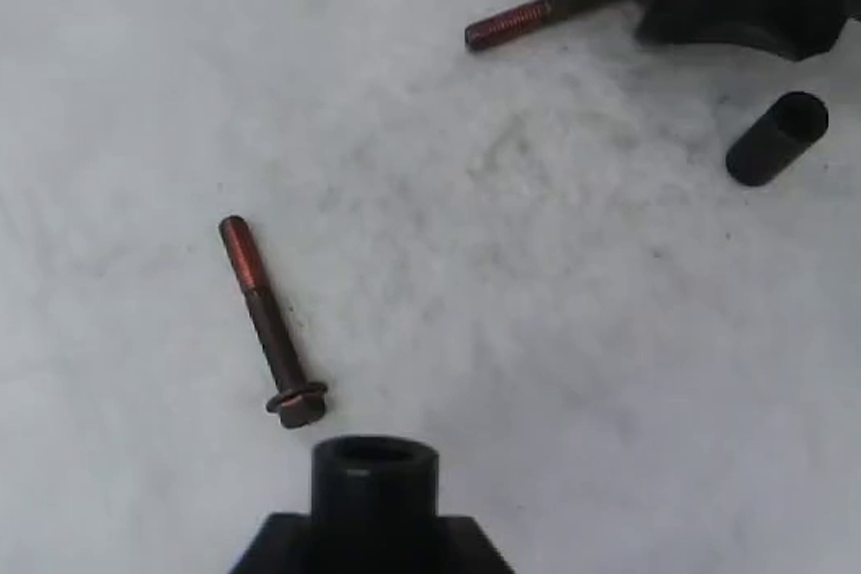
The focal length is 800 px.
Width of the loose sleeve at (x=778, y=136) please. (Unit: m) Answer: Roughly 0.017 m.
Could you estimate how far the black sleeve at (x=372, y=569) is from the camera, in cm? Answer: Roughly 10.3 cm.
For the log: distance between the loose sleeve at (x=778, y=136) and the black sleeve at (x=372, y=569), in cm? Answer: Looks like 21.9 cm.
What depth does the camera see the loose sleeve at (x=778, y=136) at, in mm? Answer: Maybe 253 mm.
